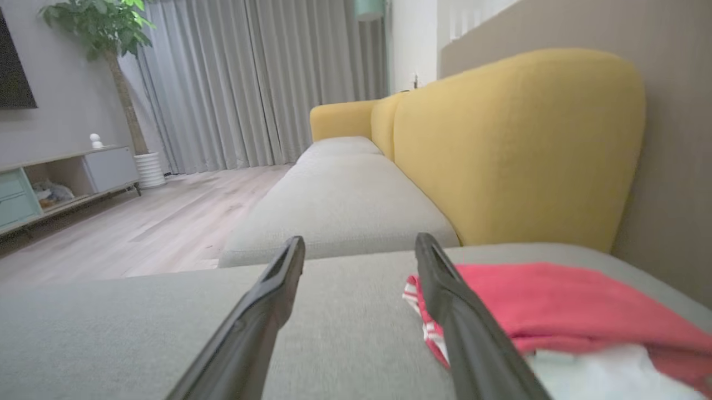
Q: How far does point [369, 327] lie from the point of view of this shot? I need it in meters.
A: Looks like 0.28 metres.
Q: How far does point [293, 101] lie from the point of view of this shot? I need it in meters.
A: Looks like 3.48 metres.
Q: How far does point [469, 145] lie from the point of view of this shot? I need it in meters.
A: Looks like 0.59 metres.
Q: How far does point [166, 203] lie from the point of view of this shot? I need it in meters.
A: Looks like 2.34 metres.
